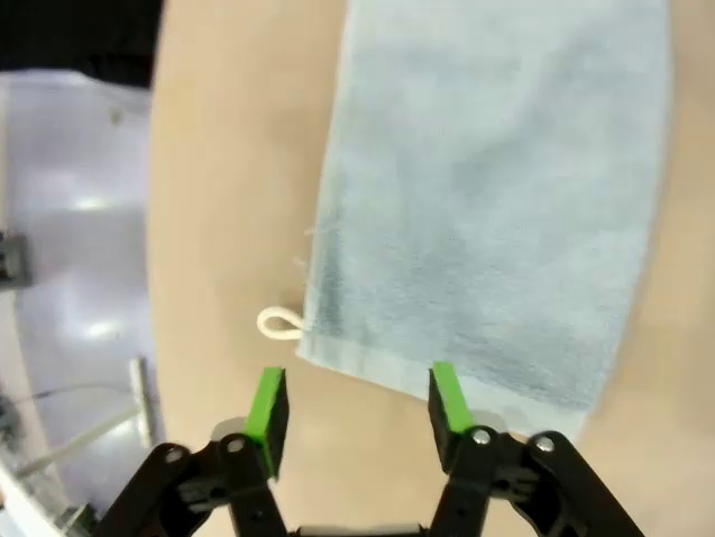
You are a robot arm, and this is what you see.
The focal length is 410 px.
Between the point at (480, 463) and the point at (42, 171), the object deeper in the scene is the point at (42, 171).
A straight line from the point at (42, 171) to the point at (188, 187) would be 2.280 metres long.
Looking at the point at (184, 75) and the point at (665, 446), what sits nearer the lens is the point at (665, 446).
